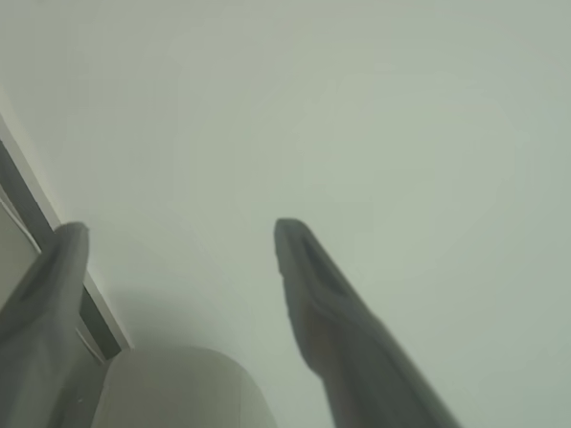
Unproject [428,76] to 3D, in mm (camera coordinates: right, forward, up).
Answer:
(183, 645, 180)

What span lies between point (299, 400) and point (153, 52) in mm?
782

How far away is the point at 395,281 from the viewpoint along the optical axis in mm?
843

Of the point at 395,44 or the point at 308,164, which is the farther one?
the point at 308,164

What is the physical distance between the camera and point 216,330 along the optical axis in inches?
36.40

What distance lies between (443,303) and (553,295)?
0.17 meters

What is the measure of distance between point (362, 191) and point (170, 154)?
11.69 inches

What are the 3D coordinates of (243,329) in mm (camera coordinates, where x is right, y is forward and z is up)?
(-80, 919, -225)

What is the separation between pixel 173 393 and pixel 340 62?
0.53 metres

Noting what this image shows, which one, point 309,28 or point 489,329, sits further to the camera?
point 489,329

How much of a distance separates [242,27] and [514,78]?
35.2cm

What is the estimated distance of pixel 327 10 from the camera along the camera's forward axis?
1.946 ft

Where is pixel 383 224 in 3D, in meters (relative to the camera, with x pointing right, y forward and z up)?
(0.151, 0.777, -0.016)

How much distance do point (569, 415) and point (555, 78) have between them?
0.71 metres

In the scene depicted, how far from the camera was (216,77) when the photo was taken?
0.64 metres

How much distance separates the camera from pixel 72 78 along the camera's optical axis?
2.065 ft

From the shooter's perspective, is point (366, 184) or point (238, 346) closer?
point (366, 184)

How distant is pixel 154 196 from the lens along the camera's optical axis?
745 mm

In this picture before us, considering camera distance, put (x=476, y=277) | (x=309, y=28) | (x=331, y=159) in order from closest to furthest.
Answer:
1. (x=309, y=28)
2. (x=331, y=159)
3. (x=476, y=277)

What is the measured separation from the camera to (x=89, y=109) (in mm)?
658

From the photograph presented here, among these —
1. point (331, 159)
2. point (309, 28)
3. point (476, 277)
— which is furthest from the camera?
point (476, 277)

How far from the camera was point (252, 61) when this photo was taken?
62.7cm

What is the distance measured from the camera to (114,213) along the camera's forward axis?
2.510 ft
